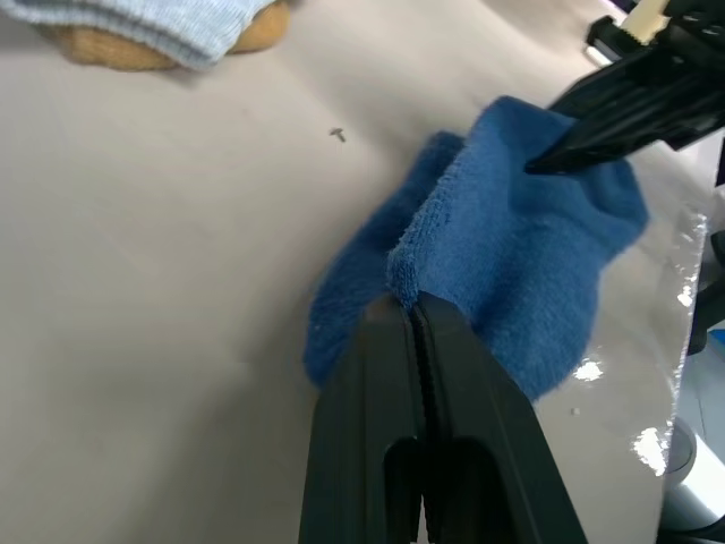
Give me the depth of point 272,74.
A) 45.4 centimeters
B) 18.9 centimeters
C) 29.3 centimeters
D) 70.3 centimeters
B
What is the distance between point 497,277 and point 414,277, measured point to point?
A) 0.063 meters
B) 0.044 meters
A
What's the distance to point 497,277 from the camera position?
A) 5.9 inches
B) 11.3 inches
A
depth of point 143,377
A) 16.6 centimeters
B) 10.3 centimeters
B
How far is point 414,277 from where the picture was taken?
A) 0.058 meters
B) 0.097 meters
B
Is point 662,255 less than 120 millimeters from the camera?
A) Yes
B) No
B
